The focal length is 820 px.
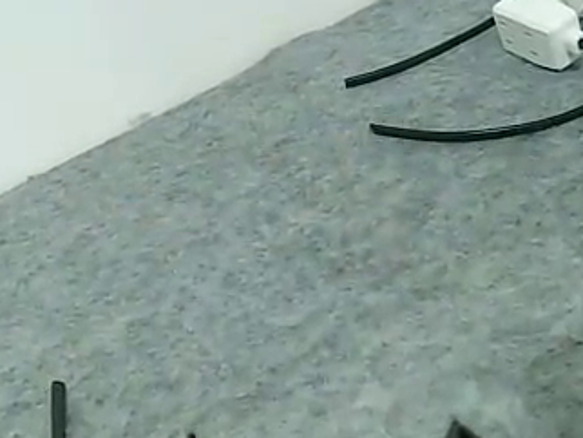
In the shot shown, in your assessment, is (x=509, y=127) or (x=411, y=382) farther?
(x=509, y=127)

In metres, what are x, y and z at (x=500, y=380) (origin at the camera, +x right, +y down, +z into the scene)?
(0.069, 0.053, 0.264)

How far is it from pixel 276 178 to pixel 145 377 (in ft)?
0.418

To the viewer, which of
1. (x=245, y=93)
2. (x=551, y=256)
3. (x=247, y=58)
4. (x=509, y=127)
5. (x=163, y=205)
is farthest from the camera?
(x=247, y=58)

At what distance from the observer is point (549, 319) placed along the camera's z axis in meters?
0.279

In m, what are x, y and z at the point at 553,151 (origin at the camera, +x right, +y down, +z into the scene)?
(0.111, -0.028, 0.354)

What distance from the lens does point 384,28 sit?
19.24 inches

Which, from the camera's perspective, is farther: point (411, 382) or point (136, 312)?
point (136, 312)

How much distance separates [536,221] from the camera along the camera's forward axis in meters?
0.321

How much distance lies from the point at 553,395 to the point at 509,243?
0.076m

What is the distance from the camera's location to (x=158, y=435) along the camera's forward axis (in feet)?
0.926

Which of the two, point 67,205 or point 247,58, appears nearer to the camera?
point 67,205

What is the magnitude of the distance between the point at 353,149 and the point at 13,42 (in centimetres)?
19.4

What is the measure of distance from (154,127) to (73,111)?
5.0 cm

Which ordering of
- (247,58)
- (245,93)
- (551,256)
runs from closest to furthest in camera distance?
1. (551,256)
2. (245,93)
3. (247,58)

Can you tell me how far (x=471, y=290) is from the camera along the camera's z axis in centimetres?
30.1

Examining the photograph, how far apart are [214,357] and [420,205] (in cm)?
11.0

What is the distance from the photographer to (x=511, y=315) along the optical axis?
285 mm

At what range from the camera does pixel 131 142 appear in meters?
0.462

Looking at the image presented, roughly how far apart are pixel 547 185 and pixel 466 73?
107mm

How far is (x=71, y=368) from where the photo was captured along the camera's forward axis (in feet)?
1.062

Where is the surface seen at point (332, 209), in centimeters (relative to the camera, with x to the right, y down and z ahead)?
(1.8, -0.4, 36.3)

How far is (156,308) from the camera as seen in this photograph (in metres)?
0.340
